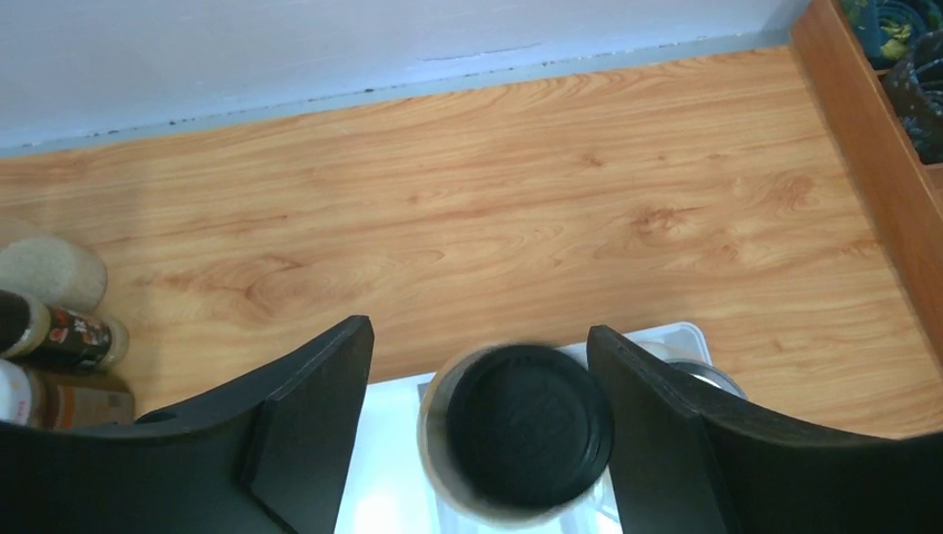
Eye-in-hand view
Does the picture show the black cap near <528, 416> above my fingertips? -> No
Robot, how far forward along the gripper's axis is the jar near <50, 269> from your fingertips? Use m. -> 0.120m
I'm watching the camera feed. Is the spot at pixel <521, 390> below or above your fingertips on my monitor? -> Below
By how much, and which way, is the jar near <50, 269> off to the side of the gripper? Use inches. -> Left by 11.5in
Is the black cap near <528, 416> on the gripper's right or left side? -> Right
